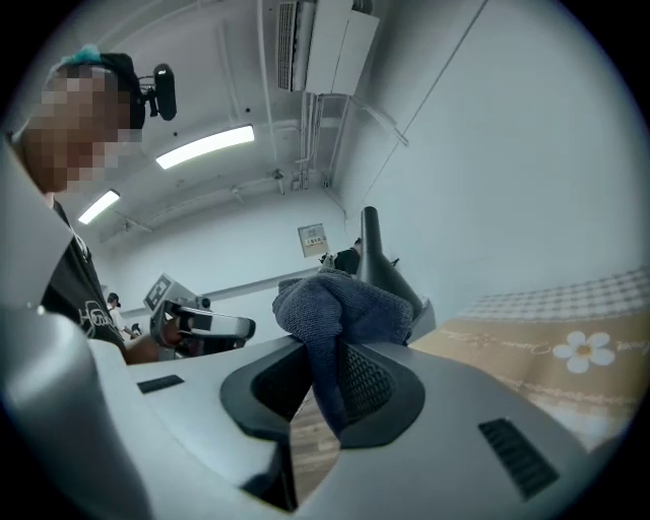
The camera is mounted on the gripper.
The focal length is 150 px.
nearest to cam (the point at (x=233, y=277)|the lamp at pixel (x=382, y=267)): the lamp at pixel (x=382, y=267)
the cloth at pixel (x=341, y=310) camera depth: 0.10 m
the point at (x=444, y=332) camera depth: 0.52 m
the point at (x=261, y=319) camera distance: 2.40 m
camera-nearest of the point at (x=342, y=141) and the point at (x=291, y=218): the point at (x=342, y=141)
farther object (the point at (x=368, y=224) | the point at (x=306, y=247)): the point at (x=306, y=247)
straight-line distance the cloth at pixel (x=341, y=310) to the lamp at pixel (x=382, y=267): 0.19 m
